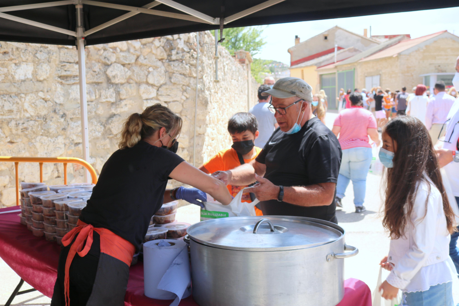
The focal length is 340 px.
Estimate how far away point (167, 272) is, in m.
1.296
